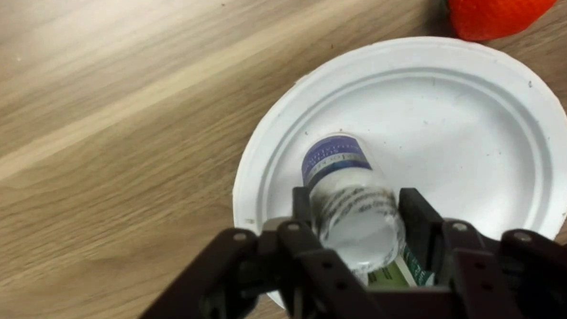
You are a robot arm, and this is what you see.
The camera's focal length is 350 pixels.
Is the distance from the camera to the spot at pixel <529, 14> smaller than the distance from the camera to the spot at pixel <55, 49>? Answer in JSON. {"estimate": true}
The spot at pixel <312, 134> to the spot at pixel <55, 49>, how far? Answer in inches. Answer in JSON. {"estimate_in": 6.2}
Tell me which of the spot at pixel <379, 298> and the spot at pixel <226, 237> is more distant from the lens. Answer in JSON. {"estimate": "spot at pixel <226, 237>"}
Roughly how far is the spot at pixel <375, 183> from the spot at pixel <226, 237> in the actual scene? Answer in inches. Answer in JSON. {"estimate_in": 2.9}
